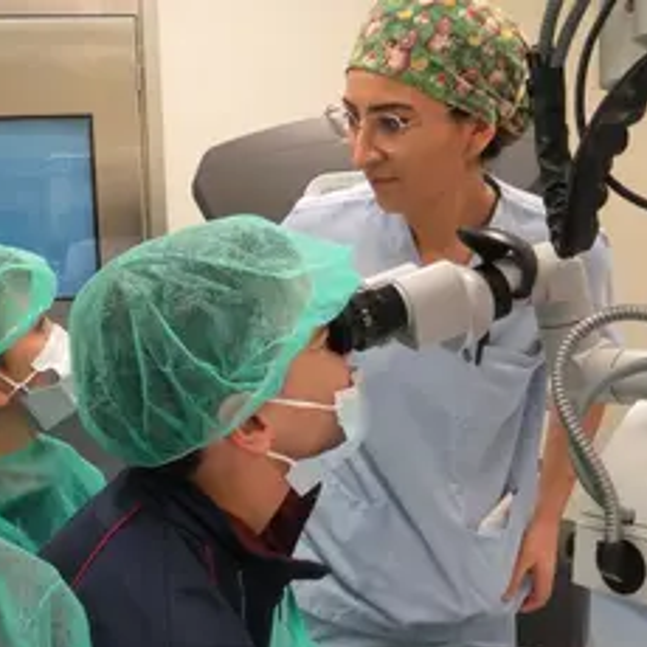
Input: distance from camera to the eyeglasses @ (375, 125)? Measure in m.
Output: 1.384 meters
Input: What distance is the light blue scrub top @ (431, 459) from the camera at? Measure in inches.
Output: 55.0 inches
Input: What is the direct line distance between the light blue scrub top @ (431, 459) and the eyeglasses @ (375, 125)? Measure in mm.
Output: 325 millimeters
